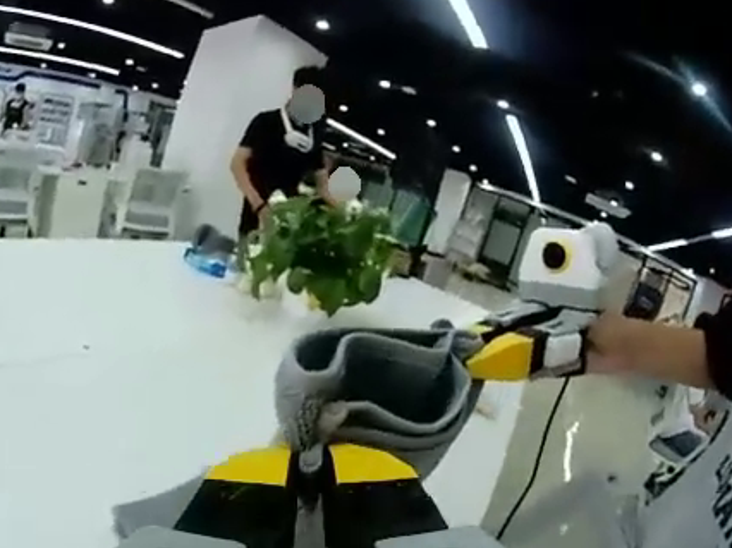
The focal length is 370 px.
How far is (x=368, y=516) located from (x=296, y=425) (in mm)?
56

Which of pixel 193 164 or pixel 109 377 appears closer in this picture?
pixel 109 377

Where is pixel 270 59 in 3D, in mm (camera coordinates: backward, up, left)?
(-3011, 2095, 869)

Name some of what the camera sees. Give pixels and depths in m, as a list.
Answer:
- grey towel [373, 385]: 0.149 m

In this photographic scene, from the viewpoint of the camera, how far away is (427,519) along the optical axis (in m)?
0.064

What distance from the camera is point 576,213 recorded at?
5552mm

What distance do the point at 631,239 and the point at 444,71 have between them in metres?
4.261

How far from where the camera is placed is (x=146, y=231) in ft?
7.848

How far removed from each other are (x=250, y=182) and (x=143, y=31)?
4.169 metres

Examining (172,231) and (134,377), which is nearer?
(134,377)

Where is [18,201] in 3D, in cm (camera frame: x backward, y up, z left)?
(-155.0, 50.5, 228.3)

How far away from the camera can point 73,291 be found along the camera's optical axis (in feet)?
1.873

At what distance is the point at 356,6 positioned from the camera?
273.5 cm

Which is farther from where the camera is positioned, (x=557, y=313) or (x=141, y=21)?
(x=141, y=21)

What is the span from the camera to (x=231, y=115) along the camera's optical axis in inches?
113.39

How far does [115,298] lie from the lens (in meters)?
0.631

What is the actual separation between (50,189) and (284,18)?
2.823 m

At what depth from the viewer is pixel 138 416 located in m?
0.371
